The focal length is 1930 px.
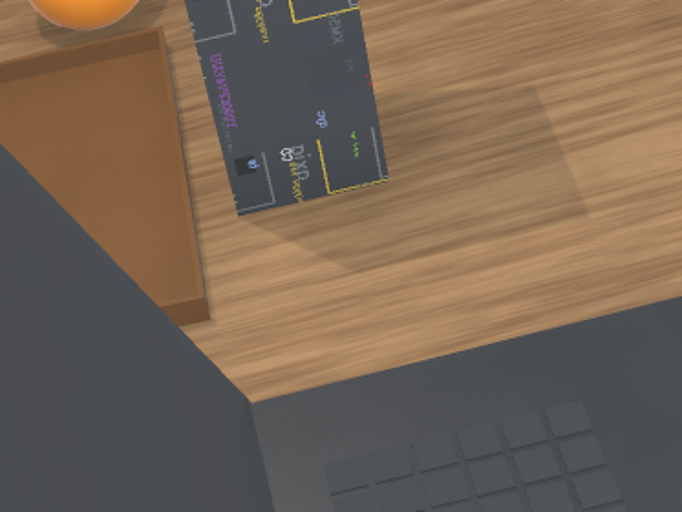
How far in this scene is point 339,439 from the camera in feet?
2.686

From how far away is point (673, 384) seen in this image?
0.815 m

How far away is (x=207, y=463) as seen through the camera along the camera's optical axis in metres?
0.749

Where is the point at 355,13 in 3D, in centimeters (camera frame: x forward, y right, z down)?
(87.2, 0.7, -11.0)

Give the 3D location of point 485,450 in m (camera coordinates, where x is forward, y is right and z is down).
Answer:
(0.803, 0.059, 0.080)

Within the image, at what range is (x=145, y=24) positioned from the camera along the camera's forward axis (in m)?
1.066

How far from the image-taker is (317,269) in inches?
35.81

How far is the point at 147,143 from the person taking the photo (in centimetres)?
98.8

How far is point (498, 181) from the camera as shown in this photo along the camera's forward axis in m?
0.935

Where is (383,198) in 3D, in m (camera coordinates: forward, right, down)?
(0.938, 0.020, -0.028)

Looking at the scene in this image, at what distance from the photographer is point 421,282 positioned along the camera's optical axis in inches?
35.20

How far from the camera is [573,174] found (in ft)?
3.053
